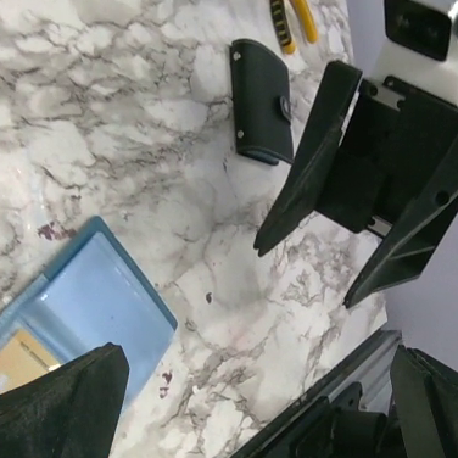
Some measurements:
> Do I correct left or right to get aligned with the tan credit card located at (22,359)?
left
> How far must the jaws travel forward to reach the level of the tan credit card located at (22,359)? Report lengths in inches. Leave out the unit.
2
